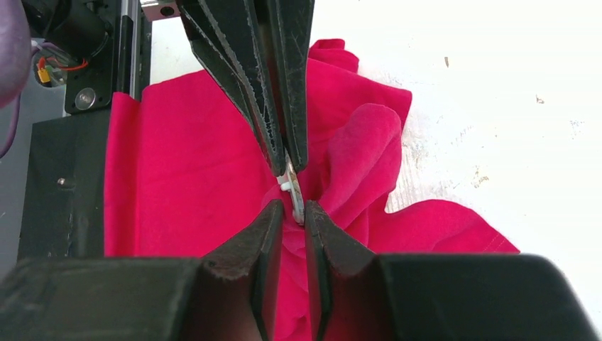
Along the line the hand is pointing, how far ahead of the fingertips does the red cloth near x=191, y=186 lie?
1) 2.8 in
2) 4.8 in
2
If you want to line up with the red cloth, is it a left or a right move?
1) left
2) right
1
